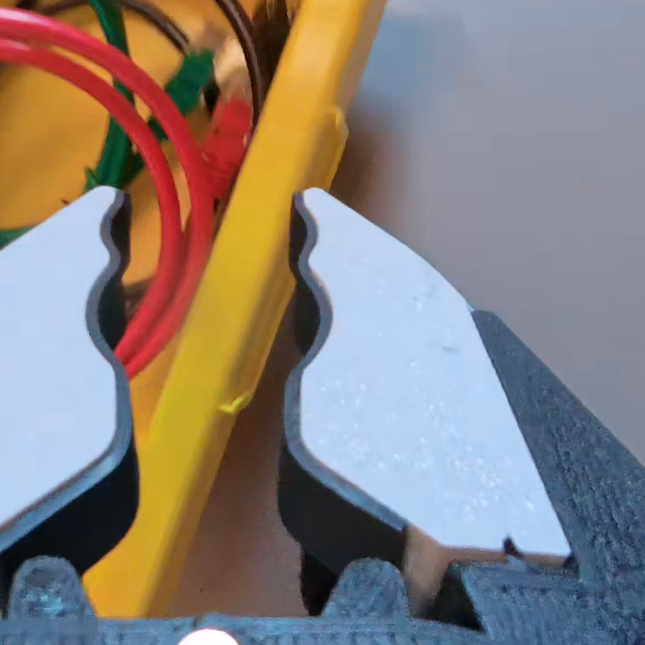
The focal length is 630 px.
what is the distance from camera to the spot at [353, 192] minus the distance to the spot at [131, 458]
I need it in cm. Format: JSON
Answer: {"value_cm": 12.6}
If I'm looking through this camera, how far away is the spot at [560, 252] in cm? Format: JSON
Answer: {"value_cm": 19.4}
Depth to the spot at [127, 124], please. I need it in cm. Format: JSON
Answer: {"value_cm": 14.3}
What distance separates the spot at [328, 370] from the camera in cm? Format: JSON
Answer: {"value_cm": 8.6}
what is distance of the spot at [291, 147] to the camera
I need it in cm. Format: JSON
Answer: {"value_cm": 14.9}
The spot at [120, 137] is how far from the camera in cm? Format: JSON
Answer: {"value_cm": 17.3}
